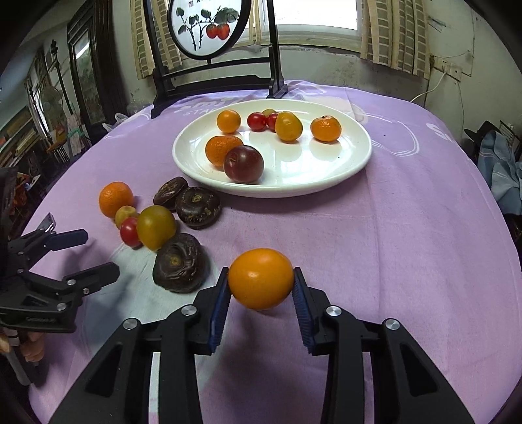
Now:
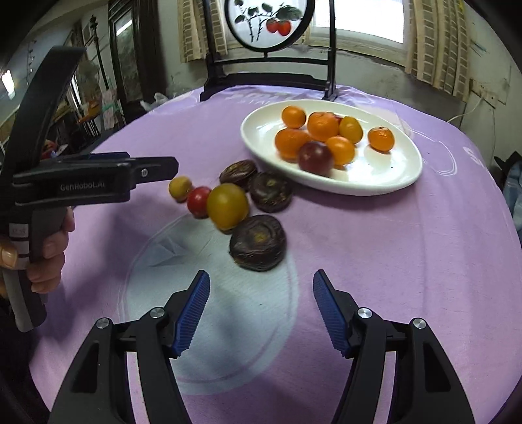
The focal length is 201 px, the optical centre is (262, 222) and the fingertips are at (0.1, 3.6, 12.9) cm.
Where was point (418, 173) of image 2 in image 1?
[364, 159]
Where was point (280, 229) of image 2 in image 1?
[196, 249]
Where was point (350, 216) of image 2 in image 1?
[287, 220]
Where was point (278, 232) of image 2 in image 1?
[190, 252]
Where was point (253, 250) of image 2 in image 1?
[170, 275]
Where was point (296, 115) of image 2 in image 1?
[229, 119]
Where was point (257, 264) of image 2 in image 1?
[178, 287]
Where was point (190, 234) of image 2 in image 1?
[130, 260]
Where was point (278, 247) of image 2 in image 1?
[191, 268]
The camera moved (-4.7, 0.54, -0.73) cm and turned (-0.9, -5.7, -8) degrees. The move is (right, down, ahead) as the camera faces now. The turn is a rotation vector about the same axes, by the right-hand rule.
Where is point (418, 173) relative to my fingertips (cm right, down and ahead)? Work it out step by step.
Same point in image 1: (364, 159)
Lens distortion: too large to triangulate
Estimated depth ≈ 17.2 cm
Right of the camera ≈ 17.5 cm
Down from the camera ≈ -5.5 cm
From the fingertips = (right, down, depth) - fingertips = (17.5, -5.5, 17.2) - (0.1, 3.6, 12.9) = (17.4, -9.1, 4.3) cm
Between the fingers? no
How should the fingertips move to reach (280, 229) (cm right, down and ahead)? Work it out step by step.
Same point in image 1: (196, 249)
Lens distortion: small
Corrected for the turn = (196, 249) rotated by (0.9, 5.7, 8) degrees = (215, 237)
Disparity in x = 215 - 280 = -65 px
Pixels from centre = 215 - 262 = -47 px
Depth = (focal length * move right - pixels from centre * move ahead) / disparity = (201 * (-4.7) - (-47) * (-0.73)) / (-65) = (-944.7 - 34.31) / (-65) = -979.01 / (-65) = 15.1 cm
Right of the camera = (x - centre x) * depth / focal length = (280 - 262) * 15.1 / 201 = 1.4 cm
Down from the camera = (y - centre y) * depth / focal length = (229 - 222) * 15.1 / 201 = 0.5 cm
From the fingertips = (right, down, depth) - fingertips = (1.4, 0.5, 15.1) - (0.1, 3.6, 12.9) = (1.3, -3.1, 2.2) cm
Between the fingers? no
